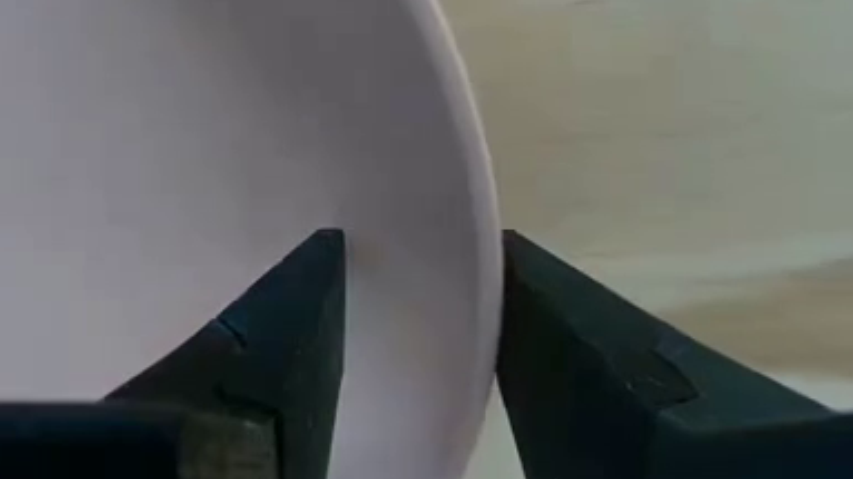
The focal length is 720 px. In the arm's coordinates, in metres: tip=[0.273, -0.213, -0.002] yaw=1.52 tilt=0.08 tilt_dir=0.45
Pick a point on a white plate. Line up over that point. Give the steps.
White plate: at (50, 61)
Where the gripper would land: (426, 263)
Error right in the picture ~ -0.056 m
Error up in the picture ~ 0.028 m
Picture right, in the arm's axes = (cos(yaw), sin(yaw)) = (cos(1.52), sin(1.52)) = (0.051, 0.999)
Picture up, in the arm's axes = (-sin(yaw), cos(yaw)) = (-0.999, 0.051)
Move = error right * picture right + error up * picture up = -0.056 * (0.051, 0.999) + 0.028 * (-0.999, 0.051) = (-0.031, -0.055) m
Goal = tip + move = (0.273, -0.213) + (-0.031, -0.055) = (0.242, -0.268) m
Distance to move = sqrt((-0.031)**2 + (-0.055)**2) = 0.063 m
Lined up already (within 0.02 m)? 0.063 >= 0.02, so no
